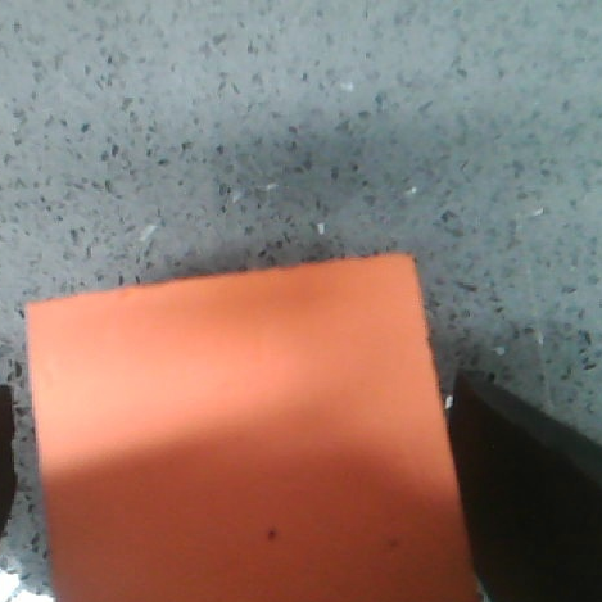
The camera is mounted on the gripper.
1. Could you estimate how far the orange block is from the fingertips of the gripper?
Approximately 0.030 m.
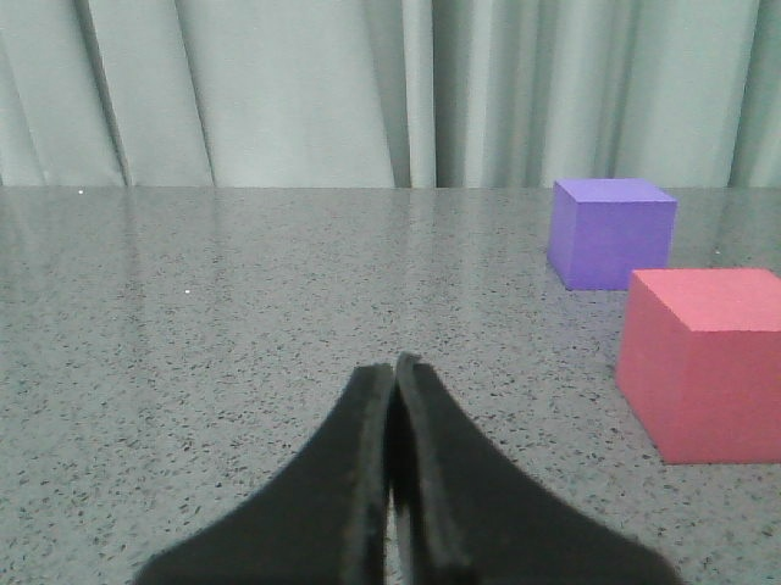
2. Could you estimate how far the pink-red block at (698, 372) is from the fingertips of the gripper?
Approximately 0.157 m.
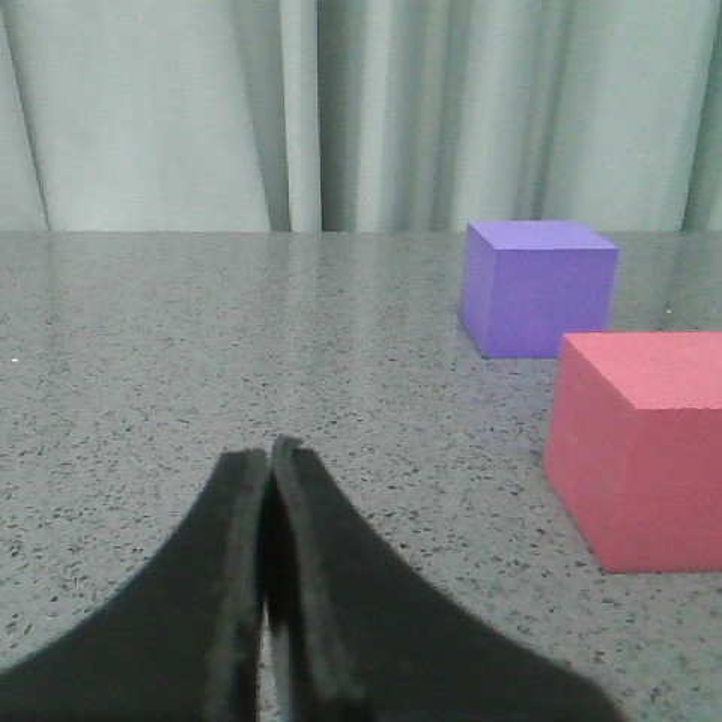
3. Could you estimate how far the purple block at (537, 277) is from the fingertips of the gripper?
Approximately 0.299 m.
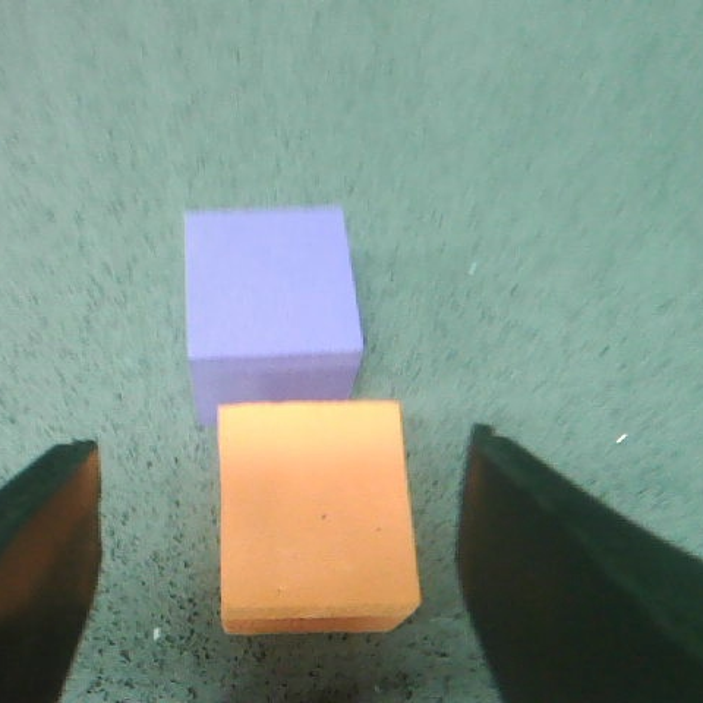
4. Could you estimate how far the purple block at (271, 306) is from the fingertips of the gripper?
Approximately 0.138 m.
